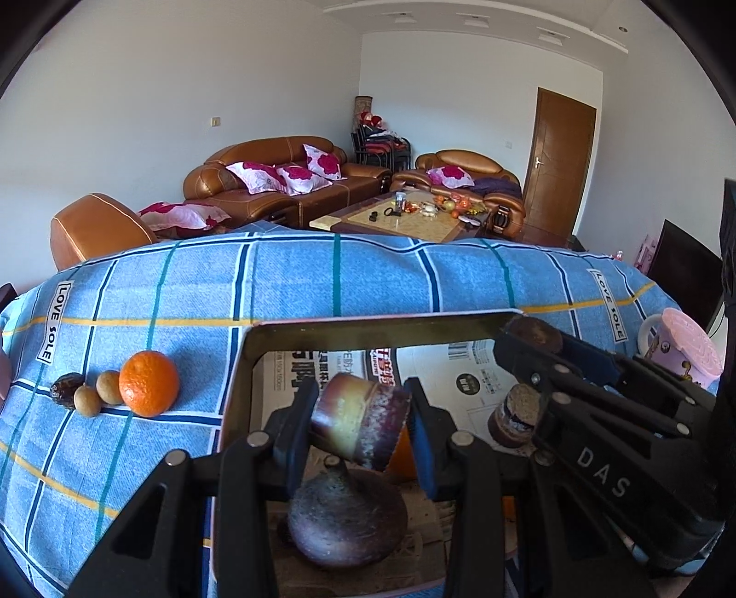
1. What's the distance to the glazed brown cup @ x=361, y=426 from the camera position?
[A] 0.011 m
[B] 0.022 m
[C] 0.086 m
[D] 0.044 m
[C]
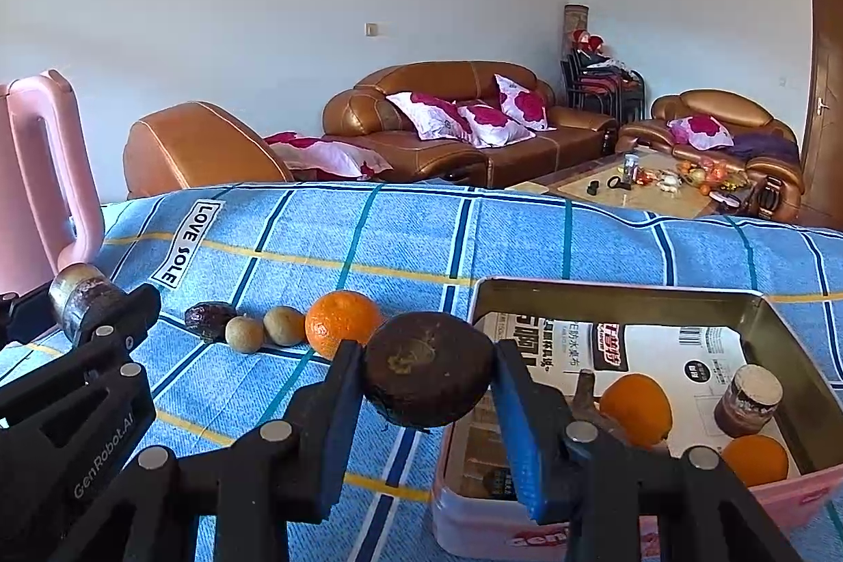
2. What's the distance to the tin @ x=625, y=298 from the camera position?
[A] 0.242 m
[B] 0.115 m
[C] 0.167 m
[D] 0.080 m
[A]
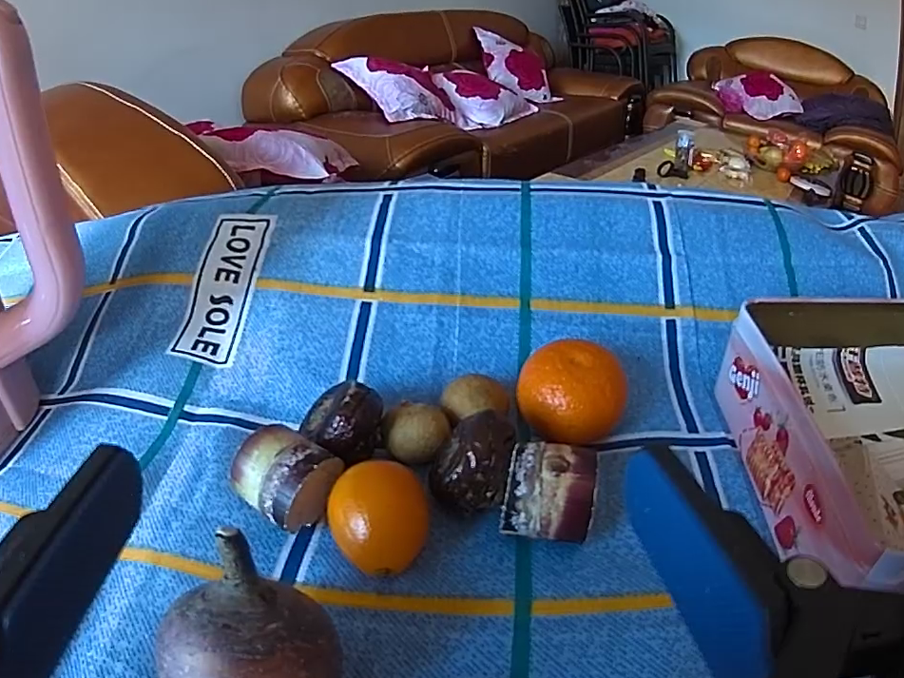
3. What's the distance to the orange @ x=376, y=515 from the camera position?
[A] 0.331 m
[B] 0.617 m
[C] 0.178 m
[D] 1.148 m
[C]
